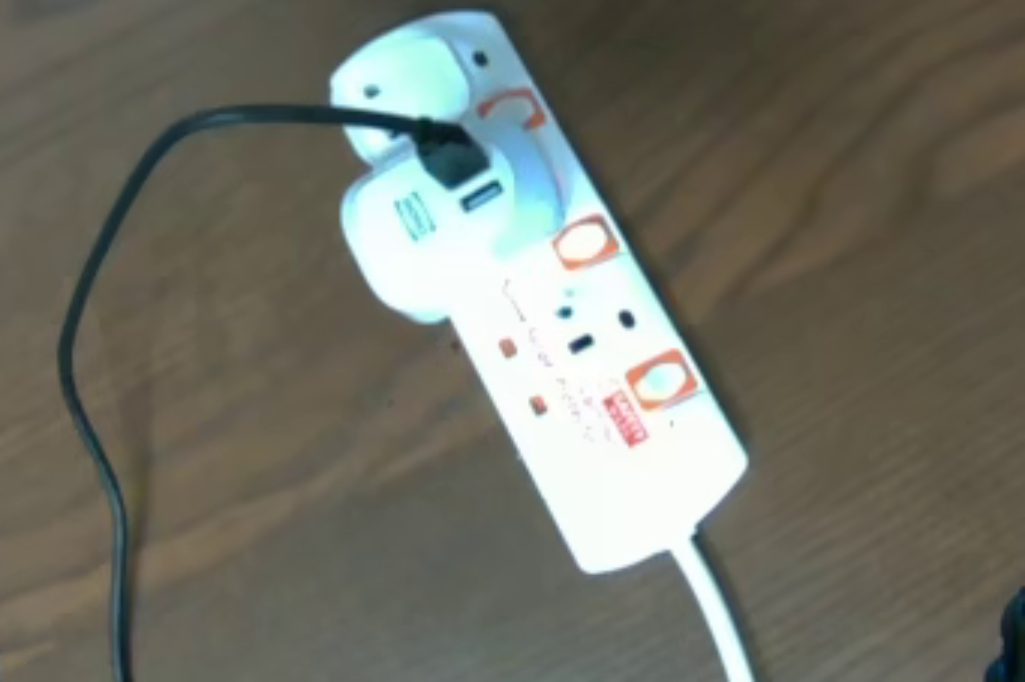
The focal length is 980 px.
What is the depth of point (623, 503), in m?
0.316
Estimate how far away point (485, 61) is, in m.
0.348
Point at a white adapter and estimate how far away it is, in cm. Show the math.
Position in the image: (494, 250)
Edge pixels: (550, 511), (722, 411)
Span in the image = √((722 − 550)² + (511 − 411)²) = 199 px
Actual span ≈ 6.5 cm
Depth = focal length × actual span / span in the image = 980 × 6.5 / 199 = 32.0 cm
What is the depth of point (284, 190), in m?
0.385
